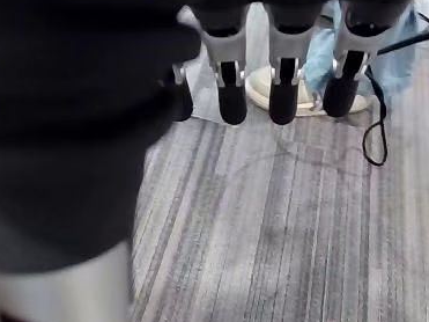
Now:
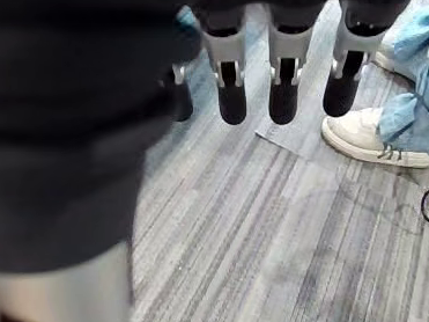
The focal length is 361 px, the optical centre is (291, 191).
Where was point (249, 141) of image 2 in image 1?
hidden
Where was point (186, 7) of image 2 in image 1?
on the gripper
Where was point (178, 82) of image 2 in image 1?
on the gripper
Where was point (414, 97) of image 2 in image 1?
on the gripper
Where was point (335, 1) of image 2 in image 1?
on the gripper
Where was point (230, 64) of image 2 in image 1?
on the gripper
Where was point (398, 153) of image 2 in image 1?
out of view
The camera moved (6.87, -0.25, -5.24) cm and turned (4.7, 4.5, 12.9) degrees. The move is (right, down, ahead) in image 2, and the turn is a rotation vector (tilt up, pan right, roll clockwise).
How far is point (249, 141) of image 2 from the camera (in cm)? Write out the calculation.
Same point in image 1: hidden, so can't triangulate
Depth ≈ 81.4 cm
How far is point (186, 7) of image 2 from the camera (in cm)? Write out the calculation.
Same point in image 1: it moves with the camera, so can't triangulate
Depth ≈ 8.7 cm
